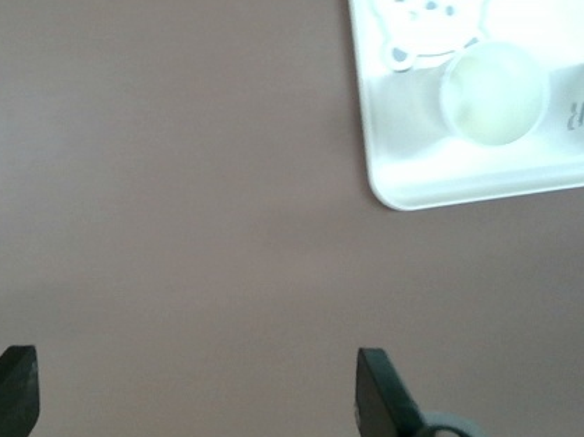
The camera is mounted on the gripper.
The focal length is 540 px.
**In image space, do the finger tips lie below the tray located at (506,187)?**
Yes.

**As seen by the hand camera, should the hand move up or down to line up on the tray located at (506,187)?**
Up, toward the tray located at (506,187).

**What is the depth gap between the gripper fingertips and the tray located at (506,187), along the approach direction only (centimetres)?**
Looks like 30.4 cm.

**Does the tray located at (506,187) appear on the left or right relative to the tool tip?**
right

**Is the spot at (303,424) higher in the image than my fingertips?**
No.

